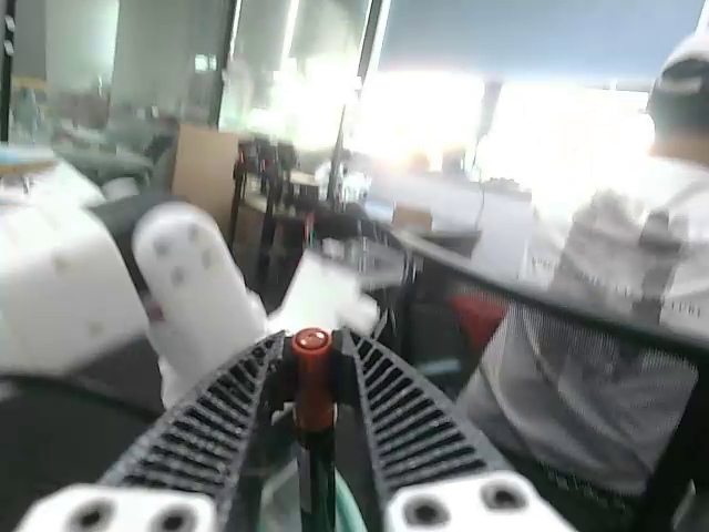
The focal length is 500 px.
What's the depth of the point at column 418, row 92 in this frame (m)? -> ~2.665 m
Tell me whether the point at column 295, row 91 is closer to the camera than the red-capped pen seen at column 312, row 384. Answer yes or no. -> no
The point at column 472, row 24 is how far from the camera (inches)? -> ~97.5 in
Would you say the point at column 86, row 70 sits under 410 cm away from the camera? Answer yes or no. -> yes
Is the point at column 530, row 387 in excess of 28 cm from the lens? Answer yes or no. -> yes
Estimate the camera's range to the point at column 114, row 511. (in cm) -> ~7.2 cm
